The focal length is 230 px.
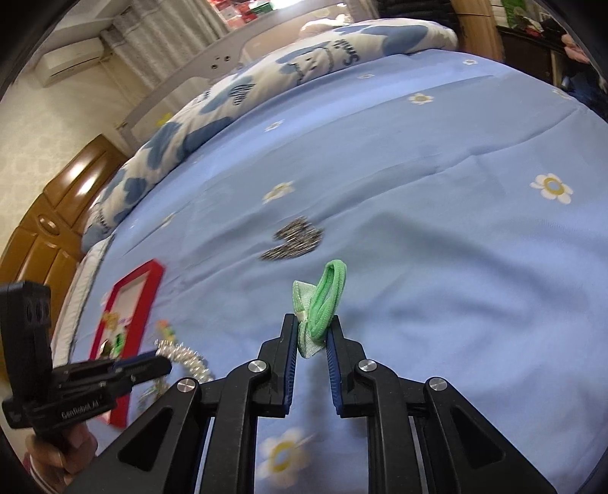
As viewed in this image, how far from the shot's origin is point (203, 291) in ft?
0.861

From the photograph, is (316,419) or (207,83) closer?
(316,419)

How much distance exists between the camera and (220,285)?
0.836ft

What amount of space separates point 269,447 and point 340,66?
0.914 meters

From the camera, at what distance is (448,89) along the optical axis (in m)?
0.300

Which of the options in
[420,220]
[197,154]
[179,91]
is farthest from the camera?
[179,91]

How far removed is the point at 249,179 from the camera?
14.70 inches

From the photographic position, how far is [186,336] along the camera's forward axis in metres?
0.230

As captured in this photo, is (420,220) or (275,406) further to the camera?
(420,220)

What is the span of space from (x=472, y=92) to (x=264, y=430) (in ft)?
1.832

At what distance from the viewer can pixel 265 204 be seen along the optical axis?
0.306 m

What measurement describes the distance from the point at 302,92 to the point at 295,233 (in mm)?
615

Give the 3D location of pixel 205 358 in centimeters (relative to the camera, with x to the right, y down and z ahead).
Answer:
(-10.2, 9.6, 20.0)

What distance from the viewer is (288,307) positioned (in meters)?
0.194

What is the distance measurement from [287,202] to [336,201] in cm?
7.0

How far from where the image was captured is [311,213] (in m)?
0.254

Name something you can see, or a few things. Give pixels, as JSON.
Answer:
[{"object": "silver chain", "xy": [294, 241]}]

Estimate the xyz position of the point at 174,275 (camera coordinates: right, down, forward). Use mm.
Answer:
(-209, 23, 320)
